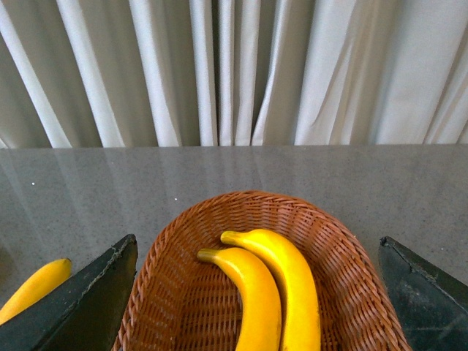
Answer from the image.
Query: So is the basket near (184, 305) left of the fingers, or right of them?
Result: left
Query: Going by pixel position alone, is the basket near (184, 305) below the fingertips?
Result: yes
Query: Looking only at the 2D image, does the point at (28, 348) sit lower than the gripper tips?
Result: yes
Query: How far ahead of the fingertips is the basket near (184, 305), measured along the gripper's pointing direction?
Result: 5.2in
